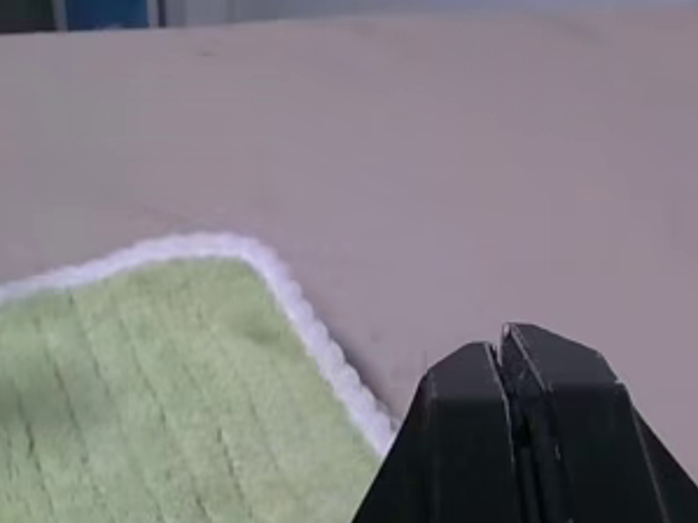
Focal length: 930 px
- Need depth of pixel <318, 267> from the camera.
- Roughly 37.5 cm.
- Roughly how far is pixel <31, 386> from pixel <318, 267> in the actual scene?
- Best guess: 12.7 cm.
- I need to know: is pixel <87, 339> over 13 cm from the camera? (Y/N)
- Y.
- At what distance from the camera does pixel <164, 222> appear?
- Somewhere near 41.3 cm.
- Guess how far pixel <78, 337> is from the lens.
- 31.1 cm or so.
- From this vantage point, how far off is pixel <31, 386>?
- About 28.9 cm from the camera.
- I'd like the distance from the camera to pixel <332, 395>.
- It's 28.9 cm away.
